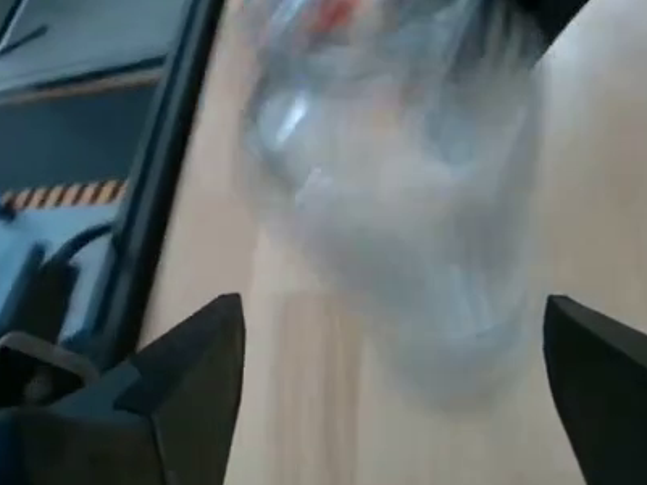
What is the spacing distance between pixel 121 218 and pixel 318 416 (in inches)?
5.55

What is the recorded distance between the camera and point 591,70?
0.709ft

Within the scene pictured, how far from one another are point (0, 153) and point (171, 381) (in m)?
2.016

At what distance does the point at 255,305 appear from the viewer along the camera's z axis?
0.702 feet

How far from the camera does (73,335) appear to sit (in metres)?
0.225

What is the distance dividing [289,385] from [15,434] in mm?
157

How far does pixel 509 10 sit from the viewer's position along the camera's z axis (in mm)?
121

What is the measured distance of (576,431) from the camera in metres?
0.091

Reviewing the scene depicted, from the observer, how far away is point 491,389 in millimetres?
168

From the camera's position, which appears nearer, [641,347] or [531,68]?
[641,347]

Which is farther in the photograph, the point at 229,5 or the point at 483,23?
the point at 229,5

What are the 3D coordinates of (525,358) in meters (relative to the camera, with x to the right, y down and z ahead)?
(0.066, 0.038, 0.169)

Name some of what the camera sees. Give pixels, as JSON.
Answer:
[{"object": "vase", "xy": [394, 197]}]

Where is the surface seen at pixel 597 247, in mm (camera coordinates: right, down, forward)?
(96, 2, 179)

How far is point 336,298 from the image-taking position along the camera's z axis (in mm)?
203

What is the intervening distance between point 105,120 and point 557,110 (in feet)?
5.527

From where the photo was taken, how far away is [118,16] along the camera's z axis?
2.000 m

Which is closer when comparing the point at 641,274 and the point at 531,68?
the point at 531,68
